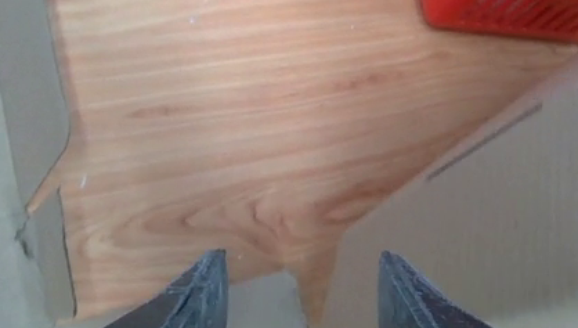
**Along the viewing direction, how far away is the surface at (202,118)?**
Roughly 0.358 meters from the viewpoint.

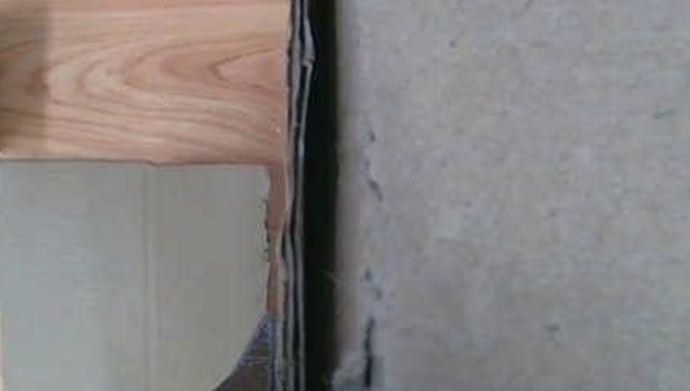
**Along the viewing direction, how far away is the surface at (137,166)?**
Roughly 0.292 meters from the viewpoint.

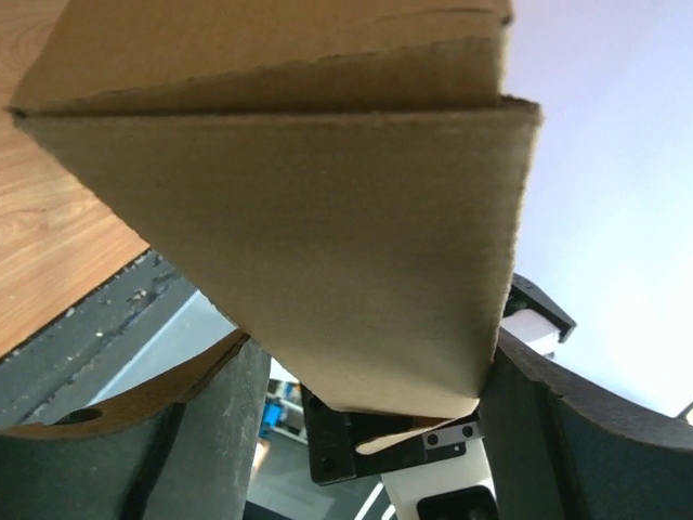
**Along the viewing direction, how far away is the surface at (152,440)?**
Roughly 0.068 meters from the viewpoint.

